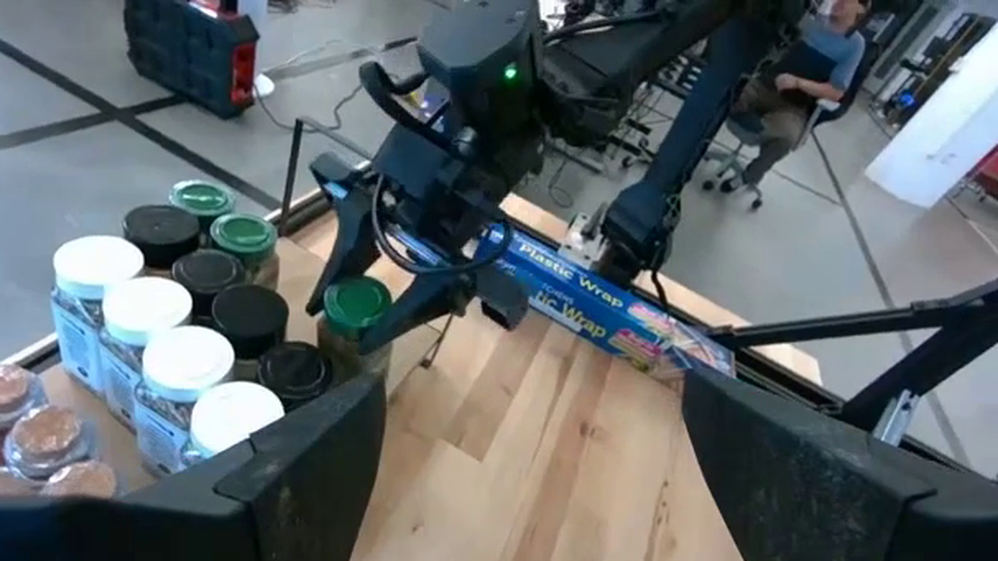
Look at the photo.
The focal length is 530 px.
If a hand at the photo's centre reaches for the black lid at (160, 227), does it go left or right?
left
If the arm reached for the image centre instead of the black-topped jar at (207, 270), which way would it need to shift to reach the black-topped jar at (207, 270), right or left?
left
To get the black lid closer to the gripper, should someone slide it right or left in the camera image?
right
